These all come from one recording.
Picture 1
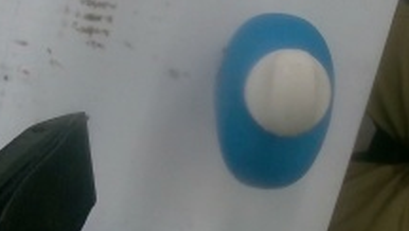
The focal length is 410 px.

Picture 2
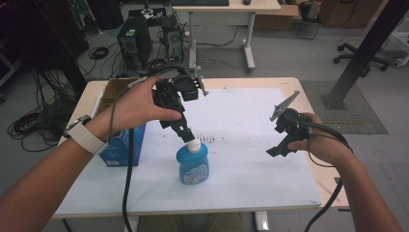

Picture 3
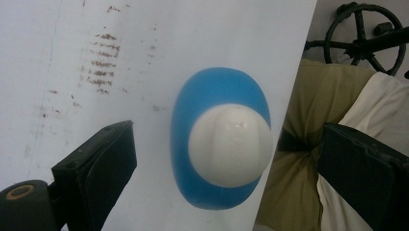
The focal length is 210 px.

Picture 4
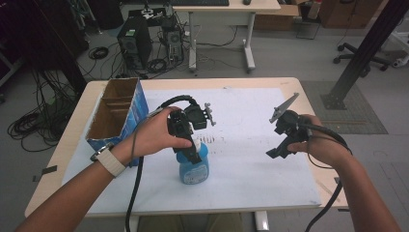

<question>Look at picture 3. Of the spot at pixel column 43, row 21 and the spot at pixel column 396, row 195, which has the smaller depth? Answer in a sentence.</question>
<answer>Weighing the spot at pixel column 43, row 21 against the spot at pixel column 396, row 195 for camera distance, the nearer is the spot at pixel column 396, row 195.</answer>
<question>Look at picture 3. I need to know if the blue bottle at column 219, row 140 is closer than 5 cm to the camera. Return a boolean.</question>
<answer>false</answer>
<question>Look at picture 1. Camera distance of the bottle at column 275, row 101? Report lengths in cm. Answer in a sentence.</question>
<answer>The image puts the bottle at column 275, row 101 at a depth of 14.8 cm.</answer>
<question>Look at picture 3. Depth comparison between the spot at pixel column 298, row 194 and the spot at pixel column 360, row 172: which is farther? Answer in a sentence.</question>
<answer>For the spot at pixel column 298, row 194 versus the spot at pixel column 360, row 172, the deeper object is the spot at pixel column 298, row 194.</answer>
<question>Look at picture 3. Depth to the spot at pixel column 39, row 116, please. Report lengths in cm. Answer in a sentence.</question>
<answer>The image puts the spot at pixel column 39, row 116 at a depth of 25.5 cm.</answer>
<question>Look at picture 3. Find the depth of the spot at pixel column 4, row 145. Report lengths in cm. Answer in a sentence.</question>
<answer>From the lens, the spot at pixel column 4, row 145 is about 25.6 cm away.</answer>
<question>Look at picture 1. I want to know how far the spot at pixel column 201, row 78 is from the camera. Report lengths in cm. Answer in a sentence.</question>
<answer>From the lens, the spot at pixel column 201, row 78 is about 34.2 cm away.</answer>
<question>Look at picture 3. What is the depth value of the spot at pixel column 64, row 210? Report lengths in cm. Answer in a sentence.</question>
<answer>The depth of the spot at pixel column 64, row 210 is 6.1 cm.</answer>
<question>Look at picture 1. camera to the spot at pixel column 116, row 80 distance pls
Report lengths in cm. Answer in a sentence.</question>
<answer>The image puts the spot at pixel column 116, row 80 at a depth of 34.3 cm.</answer>
